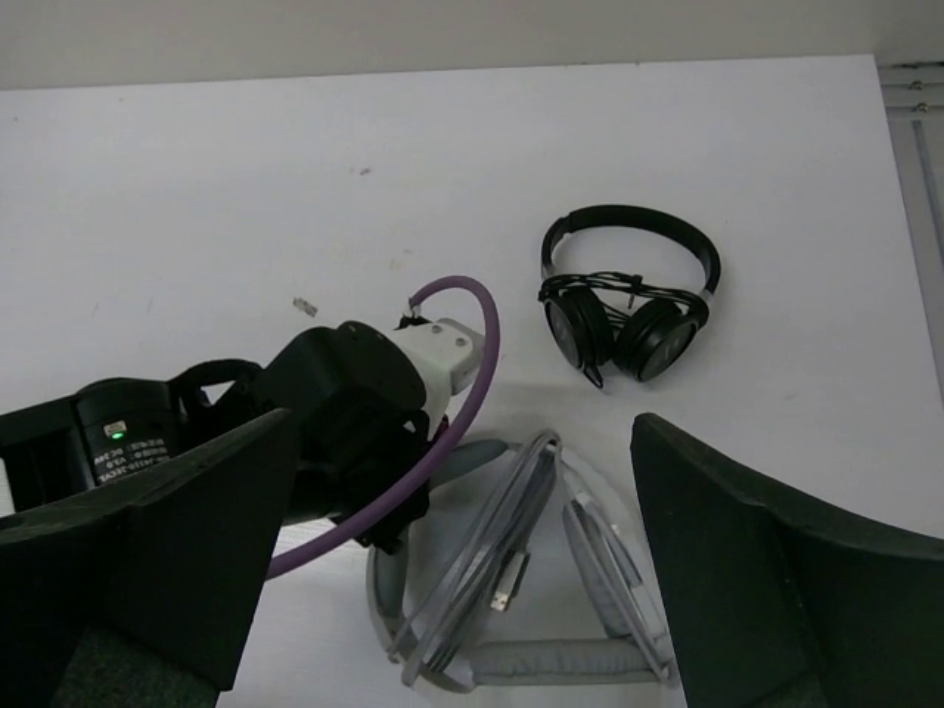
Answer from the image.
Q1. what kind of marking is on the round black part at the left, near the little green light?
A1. small white printed lettering

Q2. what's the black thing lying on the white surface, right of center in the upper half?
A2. it's a pair of black headphones with the cord bundled around them.

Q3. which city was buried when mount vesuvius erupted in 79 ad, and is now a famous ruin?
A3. pompeii was buried by the eruption.

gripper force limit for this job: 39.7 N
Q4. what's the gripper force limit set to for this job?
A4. 39.7 N

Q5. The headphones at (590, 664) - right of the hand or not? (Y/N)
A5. Y

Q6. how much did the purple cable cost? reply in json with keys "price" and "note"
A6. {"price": null, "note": "can't tell the price from the photo"}

